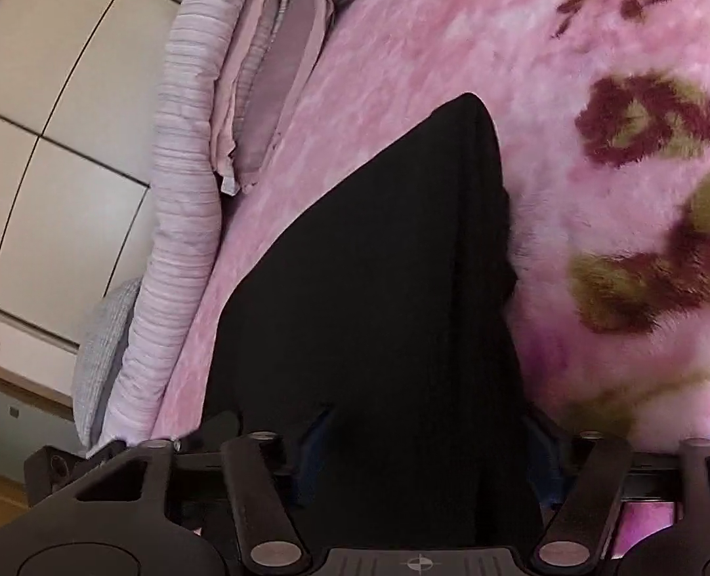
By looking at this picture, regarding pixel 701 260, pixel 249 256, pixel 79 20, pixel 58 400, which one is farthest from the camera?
pixel 58 400

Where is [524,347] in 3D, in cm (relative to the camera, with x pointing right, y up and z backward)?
(5.4, -1.9, -15.0)

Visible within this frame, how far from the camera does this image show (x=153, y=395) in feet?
3.205

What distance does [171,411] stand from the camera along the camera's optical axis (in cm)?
87.5

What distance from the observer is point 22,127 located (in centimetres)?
189.2

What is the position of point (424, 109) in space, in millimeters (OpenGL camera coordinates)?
(47, 129, -334)

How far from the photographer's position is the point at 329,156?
1.789 ft

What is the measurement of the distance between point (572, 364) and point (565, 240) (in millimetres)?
45

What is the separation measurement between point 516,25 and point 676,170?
17.4 centimetres

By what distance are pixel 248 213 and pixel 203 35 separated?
34.4cm

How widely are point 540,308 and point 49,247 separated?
2575mm

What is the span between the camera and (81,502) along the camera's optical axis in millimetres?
66

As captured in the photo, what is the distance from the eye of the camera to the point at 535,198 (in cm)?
17.5

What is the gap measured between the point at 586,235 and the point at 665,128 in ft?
0.152

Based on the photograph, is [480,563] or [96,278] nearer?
[480,563]

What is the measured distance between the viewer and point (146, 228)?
7.362 ft

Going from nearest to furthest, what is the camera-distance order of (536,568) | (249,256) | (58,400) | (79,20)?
(536,568) < (249,256) < (79,20) < (58,400)

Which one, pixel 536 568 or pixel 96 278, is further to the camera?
pixel 96 278

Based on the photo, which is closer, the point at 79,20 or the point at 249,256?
the point at 249,256

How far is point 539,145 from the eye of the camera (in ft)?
0.623

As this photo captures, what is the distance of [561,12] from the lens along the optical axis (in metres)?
0.208

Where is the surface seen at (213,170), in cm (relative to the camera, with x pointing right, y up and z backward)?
(-26.9, 22.0, -87.5)

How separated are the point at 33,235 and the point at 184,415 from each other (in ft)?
6.414
